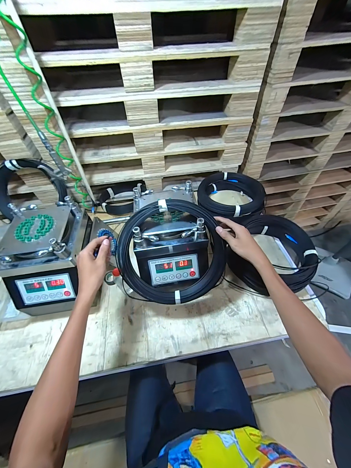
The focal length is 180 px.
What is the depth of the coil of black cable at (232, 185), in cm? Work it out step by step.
Edge pixels: (197, 194), (265, 194)
Physical size: about 34.1 cm
Size in pixels = 265 - 197 = 68 px
Depth = focal length * physical size / size in pixels = 180 * 34.1 / 68 = 90.3 cm
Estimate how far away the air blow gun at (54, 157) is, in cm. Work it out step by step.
Edge pixels: (38, 133), (69, 176)
Physical size: about 19.2 cm
Size in pixels = sqrt((69 - 38)^2 + (176 - 133)^2) = 53 px
Depth = focal length * physical size / size in pixels = 180 * 19.2 / 53 = 65.2 cm
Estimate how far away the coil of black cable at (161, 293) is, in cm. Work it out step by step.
Edge pixels: (115, 252), (226, 252)
Physical size: about 31.8 cm
Size in pixels = 226 - 115 = 111 px
Depth = focal length * physical size / size in pixels = 180 * 31.8 / 111 = 51.6 cm
